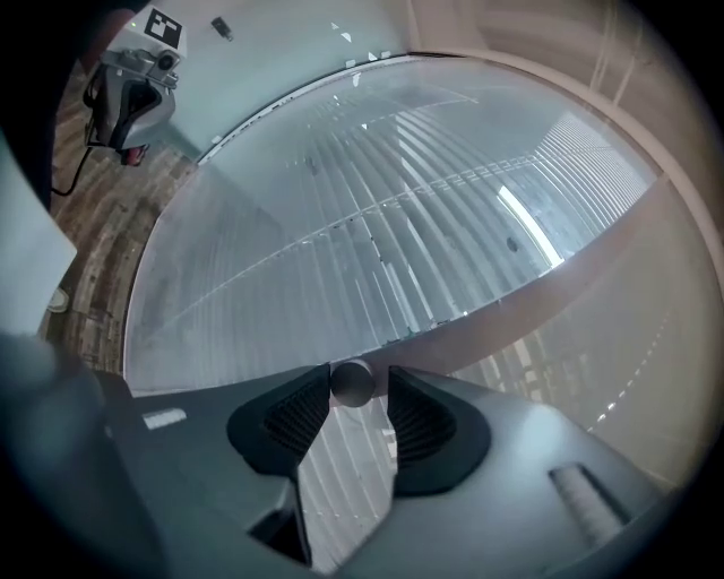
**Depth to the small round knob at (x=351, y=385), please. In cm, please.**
approximately 9.9 centimetres

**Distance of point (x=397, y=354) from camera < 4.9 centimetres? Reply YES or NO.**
NO

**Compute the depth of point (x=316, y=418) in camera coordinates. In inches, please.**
approximately 3.2 inches

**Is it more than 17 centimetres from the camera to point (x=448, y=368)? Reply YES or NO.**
NO

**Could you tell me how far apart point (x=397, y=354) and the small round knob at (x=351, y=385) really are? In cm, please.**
approximately 3.6 centimetres

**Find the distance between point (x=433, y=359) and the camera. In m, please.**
approximately 0.102 metres

